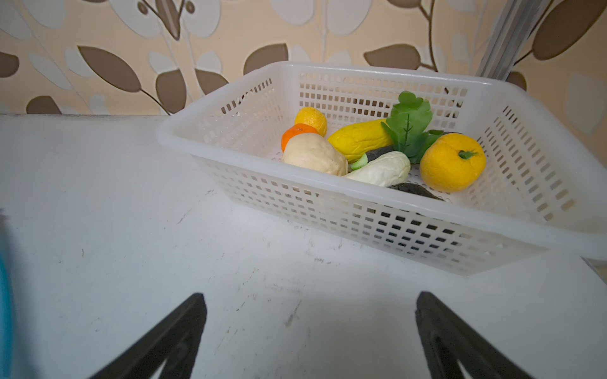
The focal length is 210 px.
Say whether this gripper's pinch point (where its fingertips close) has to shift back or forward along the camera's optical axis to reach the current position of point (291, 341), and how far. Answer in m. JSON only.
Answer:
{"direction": "forward", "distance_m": 0.072}

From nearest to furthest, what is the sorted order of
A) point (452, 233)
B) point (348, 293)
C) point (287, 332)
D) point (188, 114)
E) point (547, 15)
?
1. point (452, 233)
2. point (287, 332)
3. point (348, 293)
4. point (188, 114)
5. point (547, 15)

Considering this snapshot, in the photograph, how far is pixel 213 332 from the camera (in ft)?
0.564

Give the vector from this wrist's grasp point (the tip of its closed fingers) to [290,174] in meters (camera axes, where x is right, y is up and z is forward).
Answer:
(-0.013, 0.056, 0.055)

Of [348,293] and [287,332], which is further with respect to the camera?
[348,293]

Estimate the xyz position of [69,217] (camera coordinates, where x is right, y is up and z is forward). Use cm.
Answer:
(-30.1, -3.9, 26.4)

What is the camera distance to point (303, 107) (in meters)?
0.382

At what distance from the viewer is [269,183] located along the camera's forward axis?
0.624 ft

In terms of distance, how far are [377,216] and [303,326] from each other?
0.341ft

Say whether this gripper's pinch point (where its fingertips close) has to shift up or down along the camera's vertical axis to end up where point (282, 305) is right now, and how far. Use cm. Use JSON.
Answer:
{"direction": "down", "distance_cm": 4.9}

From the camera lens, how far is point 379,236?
19.7 centimetres

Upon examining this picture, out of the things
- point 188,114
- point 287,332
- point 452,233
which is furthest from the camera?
point 188,114

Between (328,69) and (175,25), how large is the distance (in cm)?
30.8

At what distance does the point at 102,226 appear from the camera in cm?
25.2

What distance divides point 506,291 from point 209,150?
28.4 centimetres

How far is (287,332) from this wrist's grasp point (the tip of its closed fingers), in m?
0.100

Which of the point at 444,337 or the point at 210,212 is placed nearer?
the point at 444,337

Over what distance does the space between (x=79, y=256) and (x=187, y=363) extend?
24.3 cm

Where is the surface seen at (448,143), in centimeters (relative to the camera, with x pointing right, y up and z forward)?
(15.6, 4.3, 24.2)

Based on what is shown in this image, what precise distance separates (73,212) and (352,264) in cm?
35.1

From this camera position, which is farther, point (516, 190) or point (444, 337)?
point (516, 190)

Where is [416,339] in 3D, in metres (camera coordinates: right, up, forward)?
(0.082, -0.115, 0.166)

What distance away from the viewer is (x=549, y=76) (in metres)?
0.314

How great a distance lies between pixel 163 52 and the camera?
16.82 inches

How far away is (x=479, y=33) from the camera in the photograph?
376 mm

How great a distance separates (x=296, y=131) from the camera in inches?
12.10

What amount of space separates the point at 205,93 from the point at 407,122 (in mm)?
425
